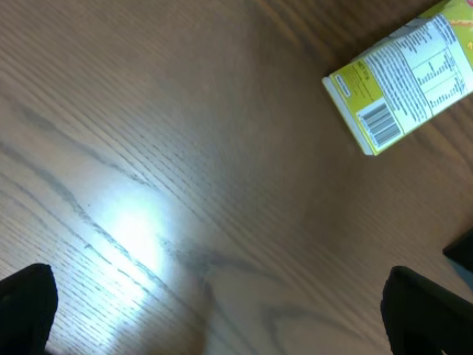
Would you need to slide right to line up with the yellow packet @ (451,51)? yes
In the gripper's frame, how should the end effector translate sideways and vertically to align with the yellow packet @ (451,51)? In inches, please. 7.5 in to the right; 0.9 in up
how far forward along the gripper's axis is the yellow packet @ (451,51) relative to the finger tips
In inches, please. approx. 8.9 in
